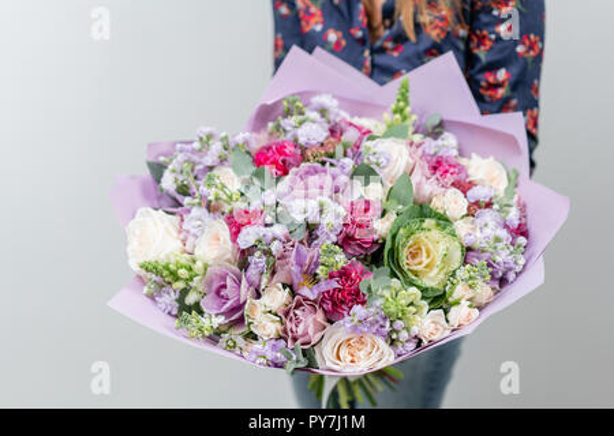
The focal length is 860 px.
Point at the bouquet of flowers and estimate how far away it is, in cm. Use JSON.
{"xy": [336, 229], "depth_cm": 91.2}
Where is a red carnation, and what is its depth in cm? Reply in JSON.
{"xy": [345, 290], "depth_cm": 90.1}
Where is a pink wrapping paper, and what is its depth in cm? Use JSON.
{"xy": [375, 101], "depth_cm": 108.8}
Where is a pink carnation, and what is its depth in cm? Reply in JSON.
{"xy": [360, 228], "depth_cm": 91.9}
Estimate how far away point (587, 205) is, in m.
1.534
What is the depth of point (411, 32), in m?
1.179
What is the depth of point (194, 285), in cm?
93.1
